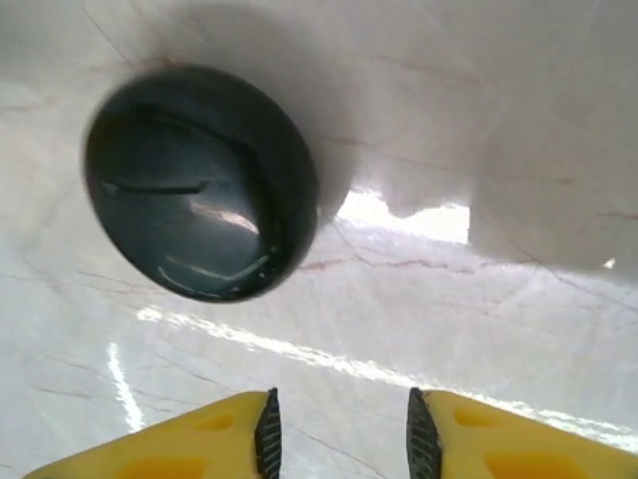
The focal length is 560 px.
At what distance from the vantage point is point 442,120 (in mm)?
98

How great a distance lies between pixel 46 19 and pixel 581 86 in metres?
0.108

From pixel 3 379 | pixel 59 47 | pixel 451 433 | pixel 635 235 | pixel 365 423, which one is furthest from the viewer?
pixel 3 379

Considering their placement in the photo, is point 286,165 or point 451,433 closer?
point 451,433

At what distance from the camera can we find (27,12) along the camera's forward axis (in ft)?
0.393

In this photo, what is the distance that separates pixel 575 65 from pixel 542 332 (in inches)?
2.13

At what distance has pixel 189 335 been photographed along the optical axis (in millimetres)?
156

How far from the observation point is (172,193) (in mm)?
104

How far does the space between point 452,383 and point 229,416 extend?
2.58 inches

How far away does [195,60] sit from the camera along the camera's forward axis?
110 millimetres

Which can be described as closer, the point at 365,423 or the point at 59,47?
the point at 59,47

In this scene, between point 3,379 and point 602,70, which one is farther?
point 3,379

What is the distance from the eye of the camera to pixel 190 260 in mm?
110

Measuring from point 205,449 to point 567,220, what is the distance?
2.79 inches

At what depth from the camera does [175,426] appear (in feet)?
0.255

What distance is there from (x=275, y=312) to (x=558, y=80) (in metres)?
0.083

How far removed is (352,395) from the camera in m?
0.144

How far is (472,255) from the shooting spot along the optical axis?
0.110 m

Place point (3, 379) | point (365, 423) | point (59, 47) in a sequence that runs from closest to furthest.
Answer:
point (59, 47) < point (365, 423) < point (3, 379)

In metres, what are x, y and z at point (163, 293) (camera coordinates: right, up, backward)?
(-0.041, -0.014, -0.151)

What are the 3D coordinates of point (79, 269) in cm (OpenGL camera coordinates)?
(-6.7, -0.8, -16.0)

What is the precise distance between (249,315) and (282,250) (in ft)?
0.141

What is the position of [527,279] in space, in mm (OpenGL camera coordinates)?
(40, -8, -108)
